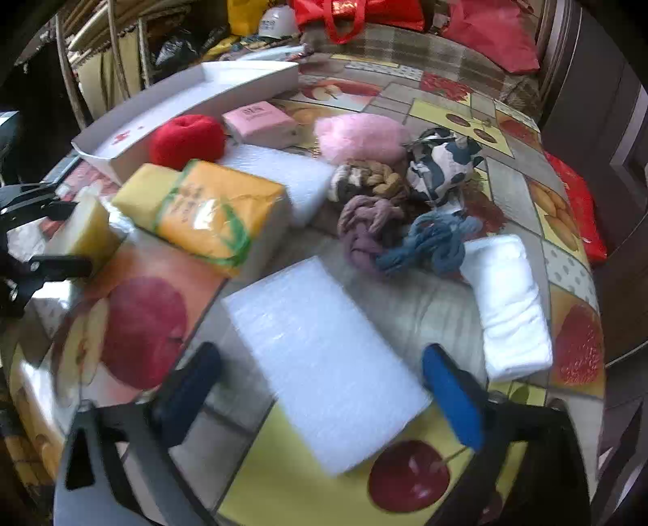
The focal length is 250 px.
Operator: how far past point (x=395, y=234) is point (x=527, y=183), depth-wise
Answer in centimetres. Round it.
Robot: About 8 centimeters.
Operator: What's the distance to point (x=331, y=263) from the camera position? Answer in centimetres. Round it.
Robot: About 14 centimeters.
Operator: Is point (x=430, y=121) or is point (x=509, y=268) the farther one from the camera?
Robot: Point (x=430, y=121).
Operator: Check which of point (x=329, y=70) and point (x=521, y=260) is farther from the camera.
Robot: Point (x=329, y=70).
